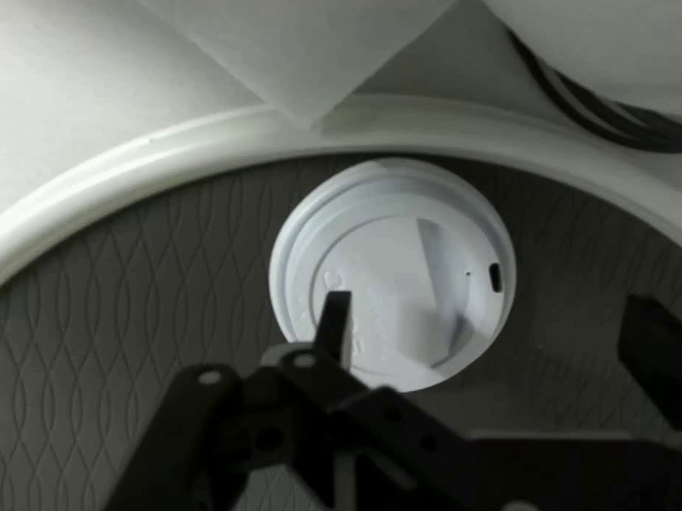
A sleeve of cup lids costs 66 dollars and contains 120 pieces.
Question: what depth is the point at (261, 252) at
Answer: 19.9 centimetres

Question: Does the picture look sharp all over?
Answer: No, the image is somewhat soft, and the gripper in the foreground is blurry.

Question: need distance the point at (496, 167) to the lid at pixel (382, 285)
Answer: 5.9 centimetres

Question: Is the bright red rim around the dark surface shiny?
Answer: The rim is white, not red.

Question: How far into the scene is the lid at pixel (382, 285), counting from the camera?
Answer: 18.4 centimetres

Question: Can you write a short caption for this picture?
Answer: A plastic cup lid rests on a dark, patterned surface beneath a black gripper.

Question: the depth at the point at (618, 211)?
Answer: 19.6 centimetres

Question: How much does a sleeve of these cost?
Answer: A sleeve costs 66 dollars.

